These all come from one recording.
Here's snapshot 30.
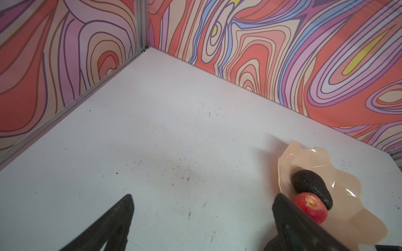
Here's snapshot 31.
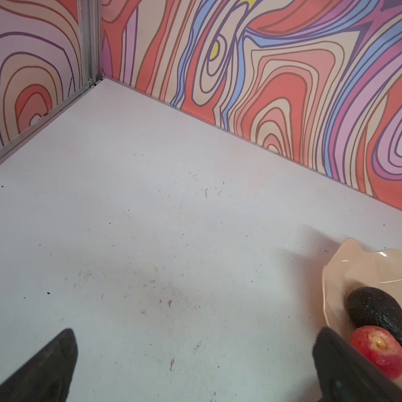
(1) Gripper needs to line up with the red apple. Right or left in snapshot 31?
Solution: Right
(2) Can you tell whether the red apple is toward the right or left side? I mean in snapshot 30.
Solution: Right
